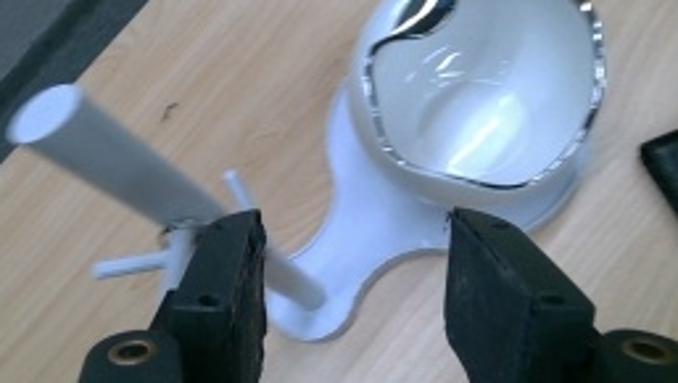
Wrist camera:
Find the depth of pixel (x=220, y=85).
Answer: 0.451 m.
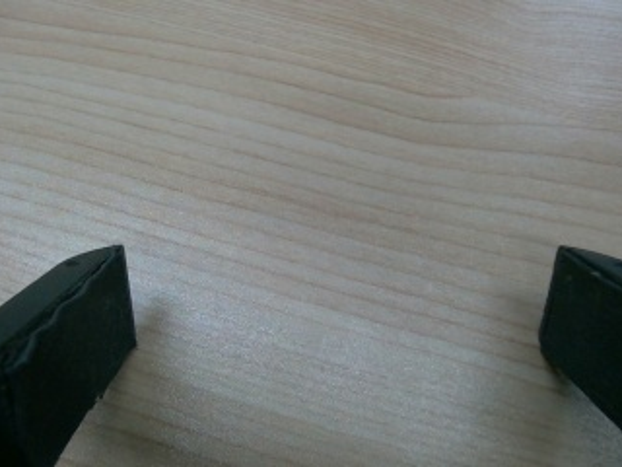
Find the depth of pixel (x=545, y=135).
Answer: 0.122 m.
